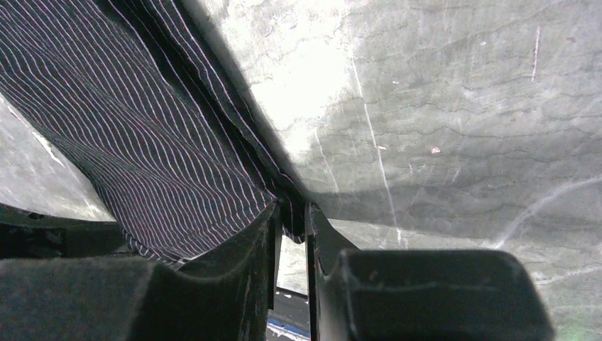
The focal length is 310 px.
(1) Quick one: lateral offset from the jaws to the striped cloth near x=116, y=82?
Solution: 3.3 inches left.
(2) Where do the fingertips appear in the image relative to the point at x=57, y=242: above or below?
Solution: Above.
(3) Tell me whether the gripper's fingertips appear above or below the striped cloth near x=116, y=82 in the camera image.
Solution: Below.
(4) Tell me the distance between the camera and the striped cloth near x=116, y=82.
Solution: 5.7 inches.
